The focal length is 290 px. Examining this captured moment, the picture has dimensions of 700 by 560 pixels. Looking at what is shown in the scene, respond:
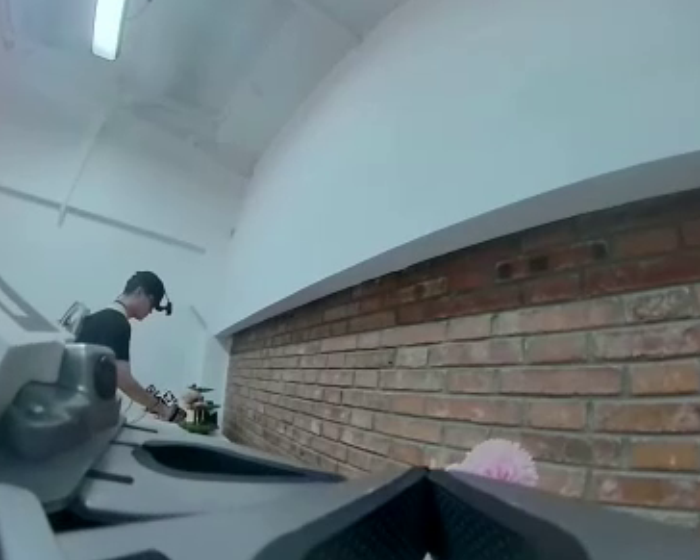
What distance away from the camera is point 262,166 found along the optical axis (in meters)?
2.587

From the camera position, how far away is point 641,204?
344 mm

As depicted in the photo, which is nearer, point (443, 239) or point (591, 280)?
point (591, 280)

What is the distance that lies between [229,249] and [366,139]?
2016 millimetres

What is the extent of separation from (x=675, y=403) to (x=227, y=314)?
7.107 feet

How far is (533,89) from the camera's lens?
442 millimetres

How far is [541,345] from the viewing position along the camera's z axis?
0.430 metres

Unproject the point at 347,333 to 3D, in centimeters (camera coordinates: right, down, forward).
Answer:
(-1.3, 17.9, 97.4)

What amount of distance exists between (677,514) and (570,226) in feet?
1.747

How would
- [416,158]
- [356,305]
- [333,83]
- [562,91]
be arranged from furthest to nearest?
[333,83]
[356,305]
[416,158]
[562,91]

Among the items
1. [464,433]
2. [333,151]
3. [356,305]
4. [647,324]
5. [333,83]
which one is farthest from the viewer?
[333,83]

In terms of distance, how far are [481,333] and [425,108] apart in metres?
0.605

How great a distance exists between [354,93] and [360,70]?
0.232 metres

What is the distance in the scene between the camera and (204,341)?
2326 millimetres

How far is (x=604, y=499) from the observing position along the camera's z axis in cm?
24.4

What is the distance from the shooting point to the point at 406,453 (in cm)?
60.6

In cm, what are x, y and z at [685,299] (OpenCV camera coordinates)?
(48.7, 0.4, 24.8)

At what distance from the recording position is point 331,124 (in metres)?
1.345

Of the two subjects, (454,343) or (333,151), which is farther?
(333,151)

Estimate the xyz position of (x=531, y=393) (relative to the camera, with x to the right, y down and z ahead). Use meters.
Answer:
(0.314, 0.197, 0.414)

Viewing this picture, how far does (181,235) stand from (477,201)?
259.8cm

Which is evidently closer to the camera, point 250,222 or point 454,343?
point 454,343

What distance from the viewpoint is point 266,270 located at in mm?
1430
